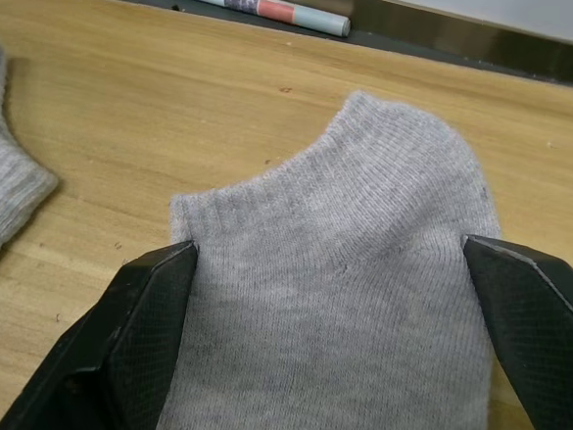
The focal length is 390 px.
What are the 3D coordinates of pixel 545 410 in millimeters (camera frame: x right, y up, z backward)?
(48, -37, -71)

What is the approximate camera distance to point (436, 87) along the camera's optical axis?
0.145 metres

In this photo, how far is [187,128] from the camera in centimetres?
13.5

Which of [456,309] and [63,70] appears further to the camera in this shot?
[63,70]

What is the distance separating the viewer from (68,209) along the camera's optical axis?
12.0cm

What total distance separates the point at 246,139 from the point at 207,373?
76 mm

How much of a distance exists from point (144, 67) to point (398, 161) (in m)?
0.105

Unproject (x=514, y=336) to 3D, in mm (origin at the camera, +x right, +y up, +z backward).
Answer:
(48, -25, -79)

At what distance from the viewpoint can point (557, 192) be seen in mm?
123

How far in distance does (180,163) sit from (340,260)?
0.210 ft

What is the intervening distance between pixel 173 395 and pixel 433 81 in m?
0.138

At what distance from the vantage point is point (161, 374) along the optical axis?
0.249ft

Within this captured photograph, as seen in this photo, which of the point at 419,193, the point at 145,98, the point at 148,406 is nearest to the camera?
the point at 148,406

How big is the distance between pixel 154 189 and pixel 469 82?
4.91 inches

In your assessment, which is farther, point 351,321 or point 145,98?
point 145,98

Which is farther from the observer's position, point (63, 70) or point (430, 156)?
point (63, 70)

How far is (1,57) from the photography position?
13.6 cm

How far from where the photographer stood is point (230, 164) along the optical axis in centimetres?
12.8

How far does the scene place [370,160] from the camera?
0.105 metres

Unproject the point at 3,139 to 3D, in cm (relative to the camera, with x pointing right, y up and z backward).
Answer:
(-8.5, 2.3, -11.6)

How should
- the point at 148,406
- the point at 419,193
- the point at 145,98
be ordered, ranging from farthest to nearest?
the point at 145,98, the point at 419,193, the point at 148,406

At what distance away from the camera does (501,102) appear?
14.3 cm
